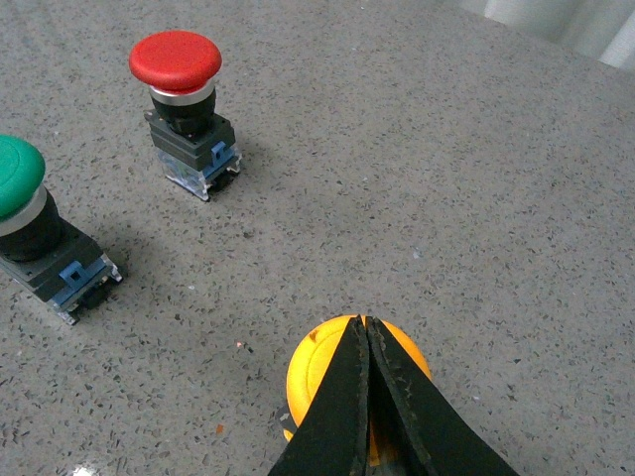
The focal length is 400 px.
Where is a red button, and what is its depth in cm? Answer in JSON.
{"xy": [175, 61], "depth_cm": 16.9}
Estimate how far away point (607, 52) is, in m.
0.36
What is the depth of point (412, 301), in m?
0.20
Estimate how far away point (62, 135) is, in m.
0.24
